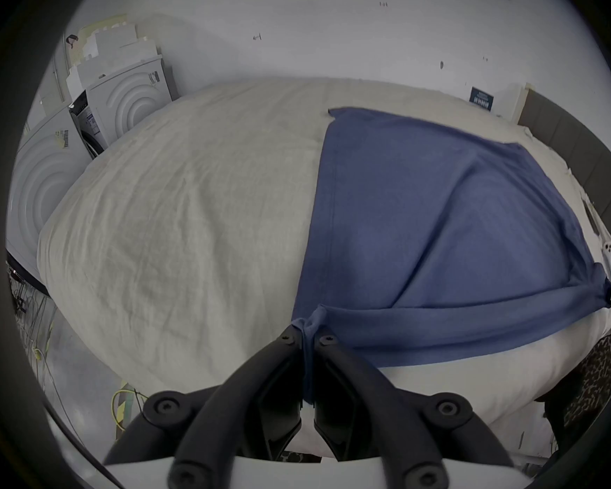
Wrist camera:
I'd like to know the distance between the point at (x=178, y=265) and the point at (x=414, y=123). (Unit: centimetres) Approx. 43 cm.
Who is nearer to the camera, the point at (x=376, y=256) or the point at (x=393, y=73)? The point at (x=376, y=256).
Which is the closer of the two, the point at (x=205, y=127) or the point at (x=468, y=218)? The point at (x=468, y=218).
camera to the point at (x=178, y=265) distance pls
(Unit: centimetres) Approx. 16 cm.
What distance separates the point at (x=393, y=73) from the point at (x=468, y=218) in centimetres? Approx. 105 cm.
